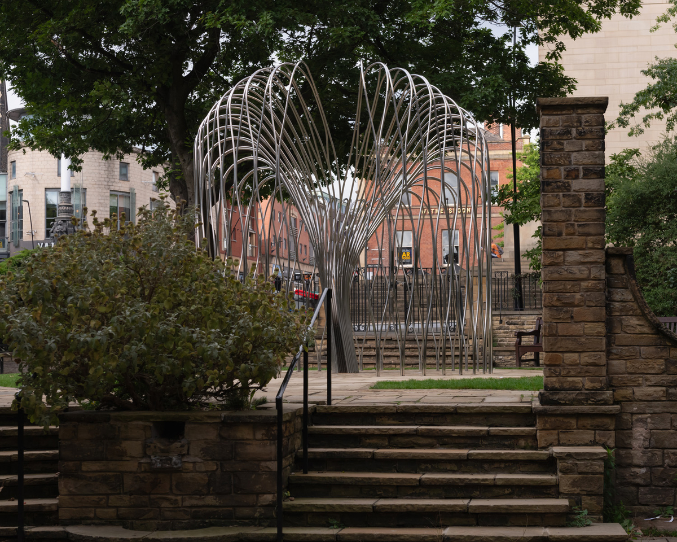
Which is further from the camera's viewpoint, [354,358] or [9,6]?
[9,6]

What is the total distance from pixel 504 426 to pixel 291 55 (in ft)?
31.1

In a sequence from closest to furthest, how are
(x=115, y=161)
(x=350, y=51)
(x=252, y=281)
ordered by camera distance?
1. (x=252, y=281)
2. (x=350, y=51)
3. (x=115, y=161)

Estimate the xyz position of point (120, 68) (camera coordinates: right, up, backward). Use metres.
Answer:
(-4.27, 3.96, -14.98)

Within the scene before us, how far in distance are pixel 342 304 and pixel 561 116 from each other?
185 inches

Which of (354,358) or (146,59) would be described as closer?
(354,358)

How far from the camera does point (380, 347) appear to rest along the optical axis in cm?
1080

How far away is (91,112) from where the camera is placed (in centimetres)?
1541

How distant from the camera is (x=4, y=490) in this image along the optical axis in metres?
5.55

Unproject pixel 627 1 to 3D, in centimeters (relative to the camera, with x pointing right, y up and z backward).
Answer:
(627, 584, -1659)

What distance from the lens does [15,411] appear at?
5.70 meters

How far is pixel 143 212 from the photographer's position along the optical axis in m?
5.80

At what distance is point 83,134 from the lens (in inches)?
624

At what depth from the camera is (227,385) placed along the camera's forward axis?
224 inches

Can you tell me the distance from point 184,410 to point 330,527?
4.43 ft

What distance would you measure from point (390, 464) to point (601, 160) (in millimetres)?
2731

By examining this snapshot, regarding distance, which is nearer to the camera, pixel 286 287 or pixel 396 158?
pixel 286 287

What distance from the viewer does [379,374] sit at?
10.1m

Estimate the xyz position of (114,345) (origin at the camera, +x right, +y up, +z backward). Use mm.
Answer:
(-1482, -490, -5059)

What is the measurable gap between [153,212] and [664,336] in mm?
3941

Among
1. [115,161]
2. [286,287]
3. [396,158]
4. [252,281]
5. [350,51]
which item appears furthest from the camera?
[115,161]

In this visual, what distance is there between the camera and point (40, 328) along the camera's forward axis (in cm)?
490

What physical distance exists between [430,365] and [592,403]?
817 centimetres
